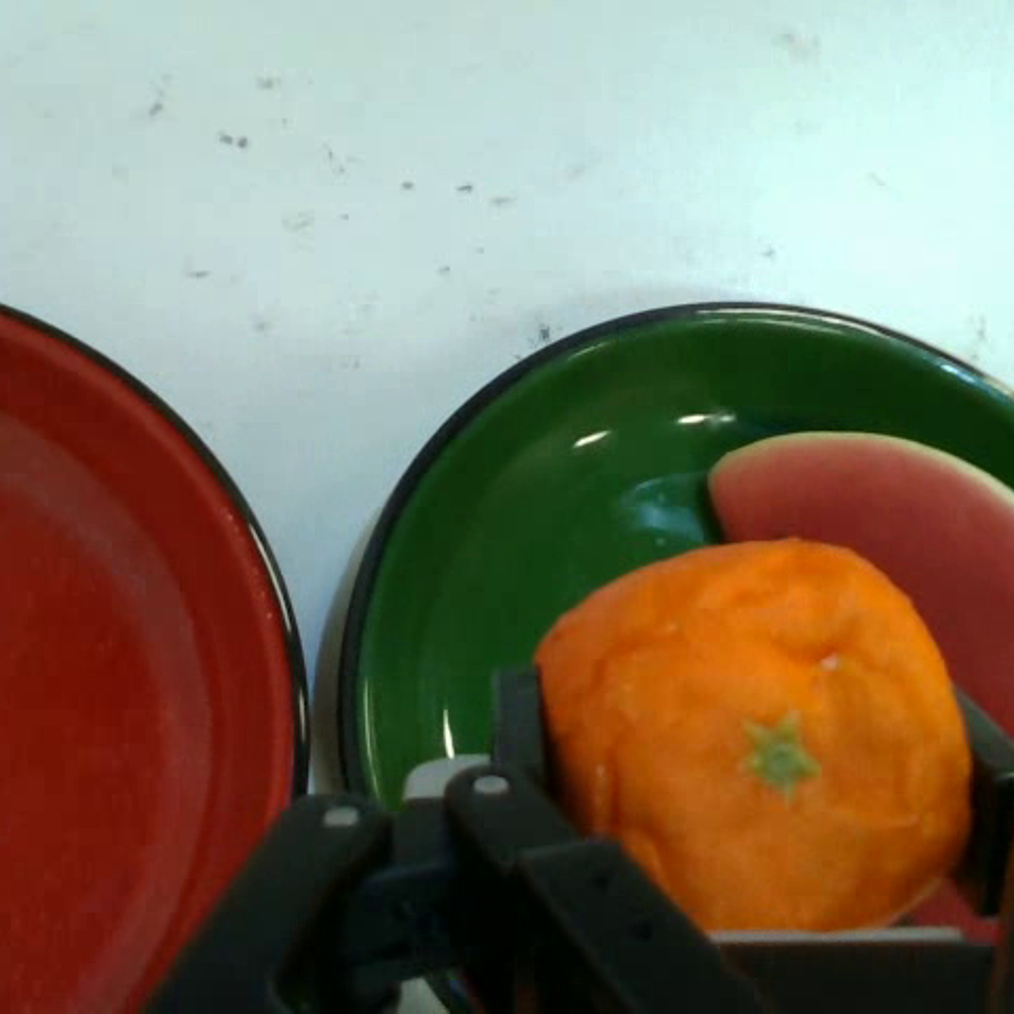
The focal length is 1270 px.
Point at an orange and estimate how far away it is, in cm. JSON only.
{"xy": [753, 717], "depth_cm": 15.0}
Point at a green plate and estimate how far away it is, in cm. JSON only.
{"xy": [560, 484], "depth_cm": 35.6}
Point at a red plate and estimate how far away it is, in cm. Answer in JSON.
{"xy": [58, 681], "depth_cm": 32.1}
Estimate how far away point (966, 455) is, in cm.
36.2
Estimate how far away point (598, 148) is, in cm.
40.7
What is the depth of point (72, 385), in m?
0.319
